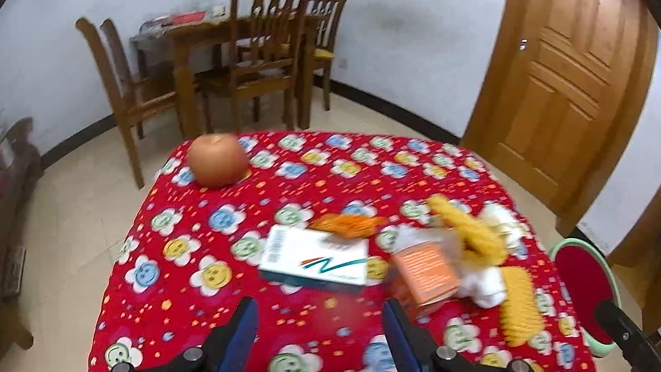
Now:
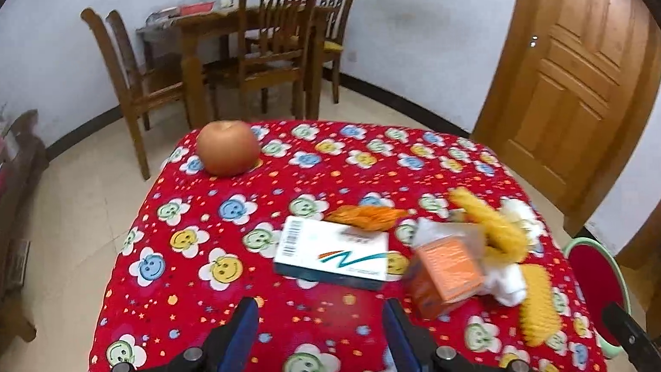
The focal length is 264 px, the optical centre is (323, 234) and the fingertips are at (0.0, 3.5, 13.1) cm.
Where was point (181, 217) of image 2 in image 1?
[174, 227]
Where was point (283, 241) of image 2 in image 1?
[268, 249]
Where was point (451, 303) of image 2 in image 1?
[426, 305]
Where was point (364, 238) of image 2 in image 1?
[344, 245]
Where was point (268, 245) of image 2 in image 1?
[255, 252]
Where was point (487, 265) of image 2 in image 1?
[464, 268]
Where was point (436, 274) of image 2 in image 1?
[412, 278]
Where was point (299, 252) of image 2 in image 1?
[283, 259]
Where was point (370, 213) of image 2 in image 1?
[348, 222]
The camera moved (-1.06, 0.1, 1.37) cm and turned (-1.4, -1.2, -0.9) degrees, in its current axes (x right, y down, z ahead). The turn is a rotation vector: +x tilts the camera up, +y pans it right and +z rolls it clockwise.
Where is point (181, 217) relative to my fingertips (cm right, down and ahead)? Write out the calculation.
In image 1: (174, 227)
Lens distortion: too large to triangulate
Depth by eye ≈ 24.6 cm
Right of the camera ≈ -14.8 cm
Down from the camera ≈ -1.8 cm
From the fingertips = (right, down, depth) - fingertips = (-14.8, -1.8, 24.6) - (0.0, 3.5, 13.1) = (-14.8, -5.3, 11.5) cm
Between the fingers? no
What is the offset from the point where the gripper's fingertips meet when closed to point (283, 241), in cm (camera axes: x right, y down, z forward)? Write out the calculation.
In image 1: (268, 249)
Lens distortion: small
Without the rotation = (268, 249) rotated by (1.4, 1.2, 0.9) degrees = (274, 242)
Parallax in x = 274 - 283 = -9 px, too small to triangulate
Depth by eye ≈ 21.3 cm
Right of the camera = (x - centre x) × depth / focal length = (283 - 323) × 21.3 / 264 = -3.2 cm
Down from the camera = (y - centre y) × depth / focal length = (241 - 234) × 21.3 / 264 = 0.6 cm
From the fingertips = (right, down, depth) - fingertips = (-3.2, 0.6, 21.3) - (0.0, 3.5, 13.1) = (-3.2, -2.9, 8.2) cm
Between the fingers? no
